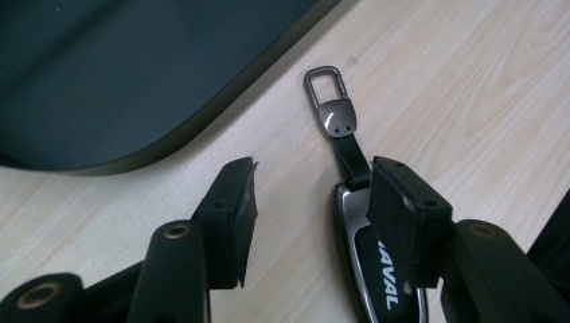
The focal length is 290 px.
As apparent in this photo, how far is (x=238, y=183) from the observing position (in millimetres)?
86

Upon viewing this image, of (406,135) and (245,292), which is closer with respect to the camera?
(245,292)

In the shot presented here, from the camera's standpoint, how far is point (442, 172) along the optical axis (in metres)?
0.17

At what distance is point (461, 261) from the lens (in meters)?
0.06

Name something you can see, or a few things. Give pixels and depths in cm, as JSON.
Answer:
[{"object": "fob", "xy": [381, 283], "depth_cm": 13.6}]

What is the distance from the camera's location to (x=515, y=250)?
0.200 ft

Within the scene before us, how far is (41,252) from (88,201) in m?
0.03

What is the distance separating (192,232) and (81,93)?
0.13m

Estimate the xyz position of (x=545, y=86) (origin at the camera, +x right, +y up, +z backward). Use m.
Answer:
(0.168, 0.049, -0.188)

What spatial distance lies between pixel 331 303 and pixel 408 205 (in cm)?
10.0

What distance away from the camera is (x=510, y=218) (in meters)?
0.17

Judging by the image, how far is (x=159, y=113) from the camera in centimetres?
15.5

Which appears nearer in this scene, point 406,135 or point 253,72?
point 253,72

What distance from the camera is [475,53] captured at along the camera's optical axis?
185 mm

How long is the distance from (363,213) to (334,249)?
0.094 feet

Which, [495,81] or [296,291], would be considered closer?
[296,291]

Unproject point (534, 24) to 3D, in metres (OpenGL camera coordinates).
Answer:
(0.166, 0.091, -0.194)

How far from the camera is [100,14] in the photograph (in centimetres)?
15.6
